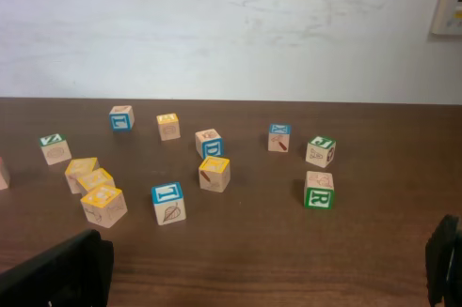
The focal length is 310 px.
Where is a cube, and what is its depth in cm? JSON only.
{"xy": [167, 193], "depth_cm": 32.4}
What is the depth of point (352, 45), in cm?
57.6
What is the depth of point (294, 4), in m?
0.539
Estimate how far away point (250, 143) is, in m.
0.482
